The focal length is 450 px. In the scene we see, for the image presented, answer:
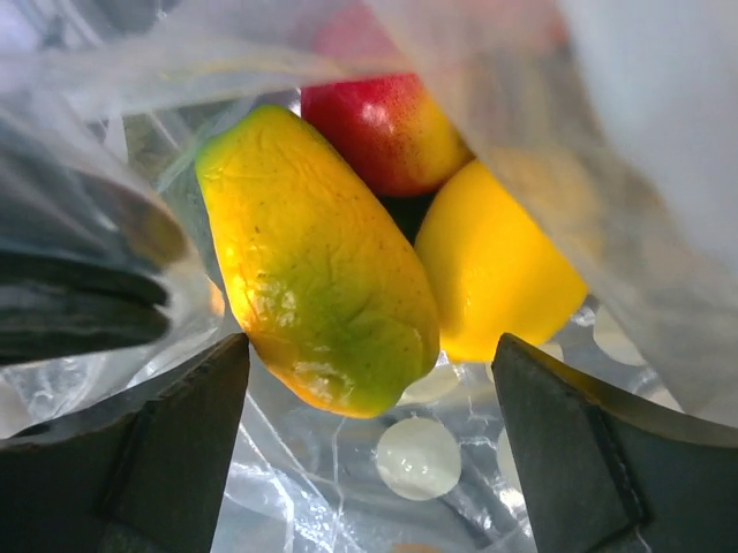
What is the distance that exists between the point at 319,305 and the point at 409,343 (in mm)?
31

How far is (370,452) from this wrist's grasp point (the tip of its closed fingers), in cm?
20.5

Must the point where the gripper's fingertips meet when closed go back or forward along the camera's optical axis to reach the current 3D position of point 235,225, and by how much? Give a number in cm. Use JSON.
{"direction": "back", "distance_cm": 1.9}

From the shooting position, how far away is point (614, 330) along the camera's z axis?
0.648 ft

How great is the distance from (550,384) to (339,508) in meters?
0.329

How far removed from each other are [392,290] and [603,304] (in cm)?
10.8

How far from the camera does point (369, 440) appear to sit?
0.323m

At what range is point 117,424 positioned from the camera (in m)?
0.074

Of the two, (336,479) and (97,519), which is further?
(336,479)

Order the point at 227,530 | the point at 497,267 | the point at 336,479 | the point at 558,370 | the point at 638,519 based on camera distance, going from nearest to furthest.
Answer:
1. the point at 638,519
2. the point at 558,370
3. the point at 497,267
4. the point at 336,479
5. the point at 227,530

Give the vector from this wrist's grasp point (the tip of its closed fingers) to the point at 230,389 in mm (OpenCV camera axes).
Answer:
(-39, 11, -22)

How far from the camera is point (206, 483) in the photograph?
0.111 metres

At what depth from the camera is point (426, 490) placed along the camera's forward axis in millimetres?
305

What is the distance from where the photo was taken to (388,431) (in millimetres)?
310

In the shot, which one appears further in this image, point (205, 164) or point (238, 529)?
point (238, 529)

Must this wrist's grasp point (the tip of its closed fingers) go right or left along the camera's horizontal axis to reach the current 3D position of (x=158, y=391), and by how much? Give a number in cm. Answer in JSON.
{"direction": "left", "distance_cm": 4.3}

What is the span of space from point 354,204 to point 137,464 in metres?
0.090

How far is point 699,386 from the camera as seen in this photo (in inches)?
7.19

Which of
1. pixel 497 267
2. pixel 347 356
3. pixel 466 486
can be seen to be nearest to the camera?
pixel 347 356

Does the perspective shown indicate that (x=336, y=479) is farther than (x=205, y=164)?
Yes

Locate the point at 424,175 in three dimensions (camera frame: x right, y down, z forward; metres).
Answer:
(0.019, -0.039, 0.168)

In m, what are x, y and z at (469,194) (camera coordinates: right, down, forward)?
(0.034, -0.031, 0.162)

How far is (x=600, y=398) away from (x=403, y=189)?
108 millimetres

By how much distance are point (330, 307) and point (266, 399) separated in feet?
0.938

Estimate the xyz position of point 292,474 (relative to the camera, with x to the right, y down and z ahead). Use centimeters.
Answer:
(-7.3, 17.4, 40.6)

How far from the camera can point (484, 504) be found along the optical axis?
27.9cm

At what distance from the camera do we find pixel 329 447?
13.94 inches
